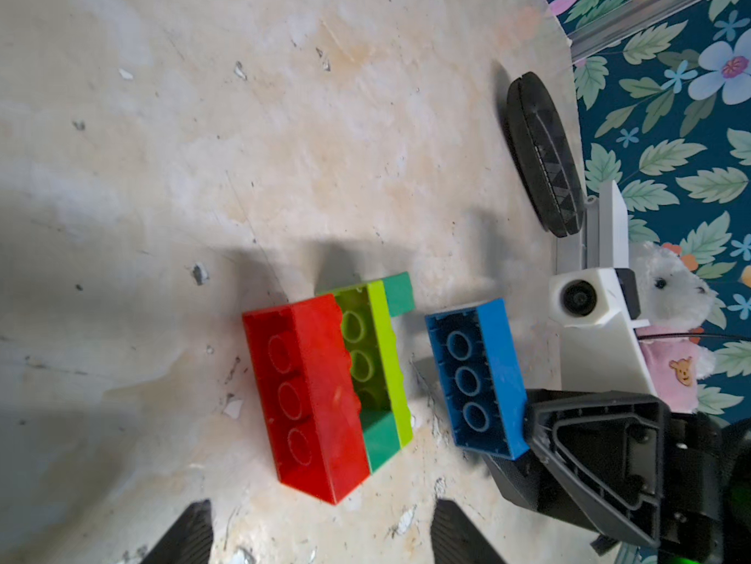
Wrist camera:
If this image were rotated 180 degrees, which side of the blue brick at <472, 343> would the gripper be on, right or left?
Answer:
Right
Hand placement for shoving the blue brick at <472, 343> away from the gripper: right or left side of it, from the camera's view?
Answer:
Left
